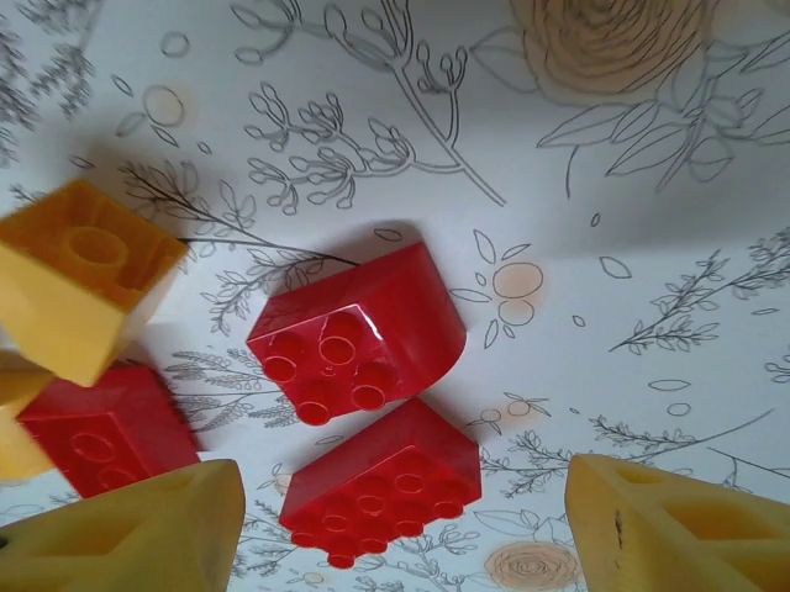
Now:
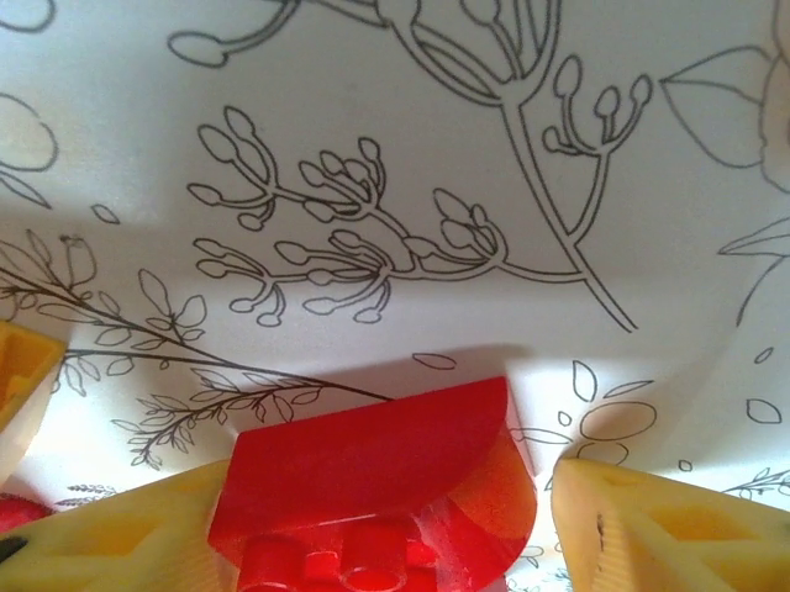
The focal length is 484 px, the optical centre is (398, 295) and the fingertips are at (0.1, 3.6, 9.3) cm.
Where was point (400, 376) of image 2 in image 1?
[368, 248]
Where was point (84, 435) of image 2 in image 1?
[184, 307]
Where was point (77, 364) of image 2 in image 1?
[183, 249]
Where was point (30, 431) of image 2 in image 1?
[152, 304]
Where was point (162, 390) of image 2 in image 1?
[230, 267]
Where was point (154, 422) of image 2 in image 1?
[225, 293]
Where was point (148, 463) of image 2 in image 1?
[221, 330]
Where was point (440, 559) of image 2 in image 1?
[386, 357]
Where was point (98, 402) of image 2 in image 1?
[193, 278]
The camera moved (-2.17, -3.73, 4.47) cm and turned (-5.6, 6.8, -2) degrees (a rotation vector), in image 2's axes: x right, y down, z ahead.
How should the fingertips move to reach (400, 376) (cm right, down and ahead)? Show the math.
Match in image 1: (368, 248)
Lens distortion: small
With the camera's turn undone = (368, 248) rotated by (5.6, -6.8, 2) degrees = (311, 196)
Parallax in y = 196 - 376 = -180 px
Pixels from centre = 196 - 295 = -99 px
Depth = (focal length × move down - pixels from centre × move ahead) / parallax = (484 × (-3.73) - (-99) × 4.47) / (-180) = (-1805.32 - (-442.53)) / (-180) = -1362.79 / (-180) = 7.6 cm
Right of the camera = (x - centre x) × depth / focal length = (400 - 398) × 7.6 / 484 = 0.0 cm
Down from the camera = (y - centre y) × depth / focal length = (376 - 295) × 7.6 / 484 = 1.3 cm
From the fingertips = (right, down, depth) - fingertips = (0.0, 1.3, 7.6) - (0.1, 3.6, 9.3) = (-0.1, -2.3, -1.7) cm
Between the fingers? no
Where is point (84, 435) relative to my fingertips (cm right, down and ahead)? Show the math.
Match in image 1: (184, 307)
Lens distortion: small
With the camera's turn undone = (184, 307) rotated by (5.6, -6.8, 2) degrees = (111, 250)
Parallax in y = 250 - 435 = -185 px
Pixels from centre = 250 - 295 = -45 px
Depth = (focal length × move down - pixels from centre × move ahead) / parallax = (484 × (-3.73) - (-45) × 4.47) / (-185) = (-1805.32 - (-201.15)) / (-185) = -1604.17 / (-185) = 8.7 cm
Right of the camera = (x - centre x) × depth / focal length = (84 - 398) × 8.7 / 484 = -5.6 cm
Down from the camera = (y - centre y) × depth / focal length = (435 - 295) × 8.7 / 484 = 2.5 cm
From the fingertips = (right, down, depth) - fingertips = (-5.6, 2.5, 8.7) - (0.1, 3.6, 9.3) = (-5.7, -1.1, -0.6) cm
Between the fingers? no
